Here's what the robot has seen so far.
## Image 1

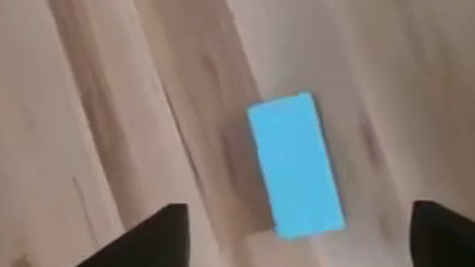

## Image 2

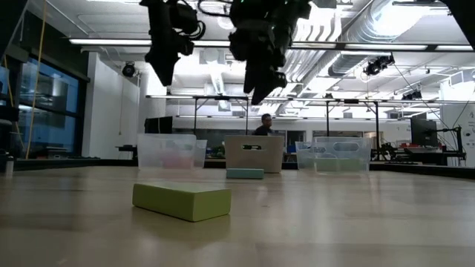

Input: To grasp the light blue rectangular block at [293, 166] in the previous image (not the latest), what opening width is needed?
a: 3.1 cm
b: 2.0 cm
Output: a
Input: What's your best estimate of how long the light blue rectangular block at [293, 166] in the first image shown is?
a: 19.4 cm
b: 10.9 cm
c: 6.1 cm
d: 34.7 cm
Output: c
